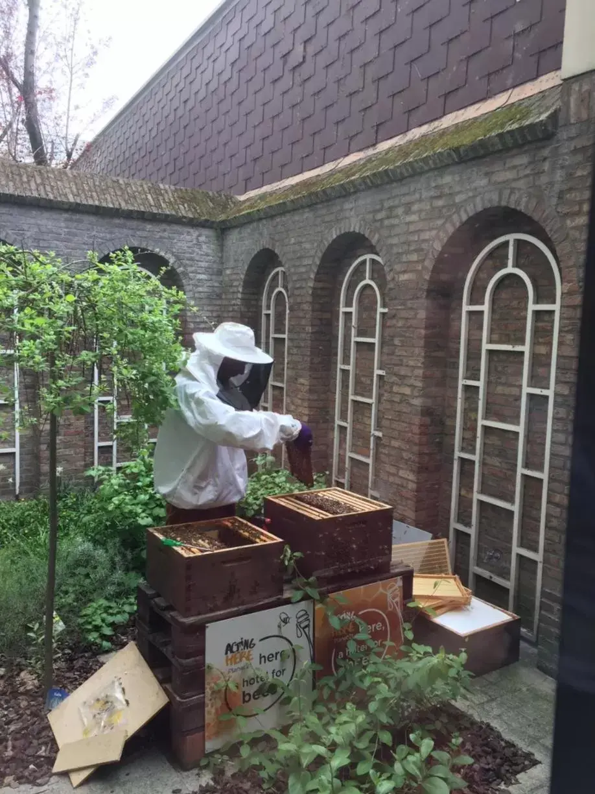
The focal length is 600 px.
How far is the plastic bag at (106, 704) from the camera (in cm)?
315.2
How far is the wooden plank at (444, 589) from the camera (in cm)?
442.6
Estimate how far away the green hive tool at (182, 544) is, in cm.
317.8
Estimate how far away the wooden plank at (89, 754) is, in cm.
298.0
